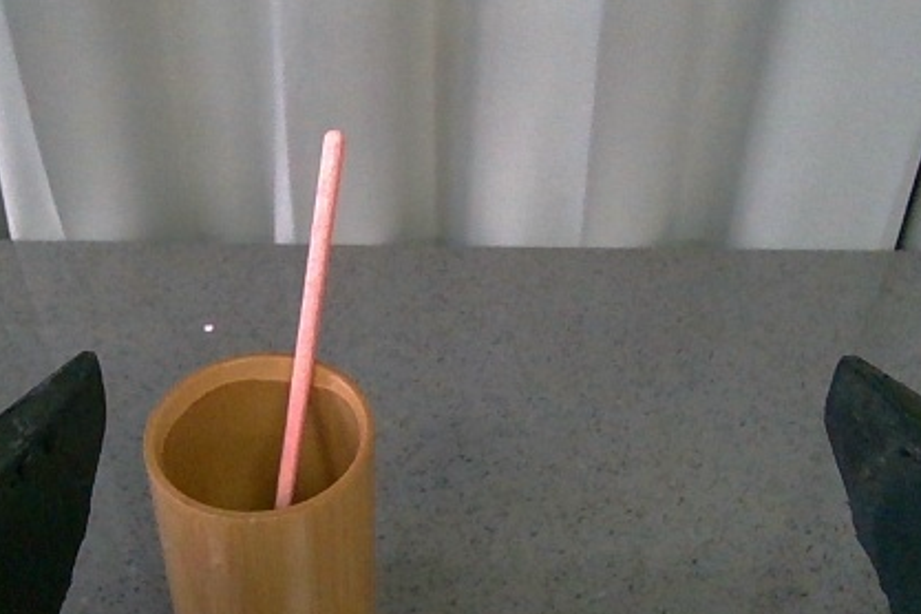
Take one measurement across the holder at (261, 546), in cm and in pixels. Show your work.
Actual size ≈ 7.4 cm
Opposite edges: (159, 530), (371, 526)
Size in the image = √((371 − 159)² + (530 − 526)²) = 212 px
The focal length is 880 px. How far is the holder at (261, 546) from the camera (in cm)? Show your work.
Depth = focal length × actual size / size in the image = 880 × 7.4 / 212 = 30.7 cm
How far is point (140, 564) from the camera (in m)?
0.41
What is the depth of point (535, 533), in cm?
42.8
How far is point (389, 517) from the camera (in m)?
0.44
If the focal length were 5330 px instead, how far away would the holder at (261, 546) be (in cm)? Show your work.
Depth = focal length × actual size / size in the image = 5330 × 7.4 / 212 = 186.0 cm
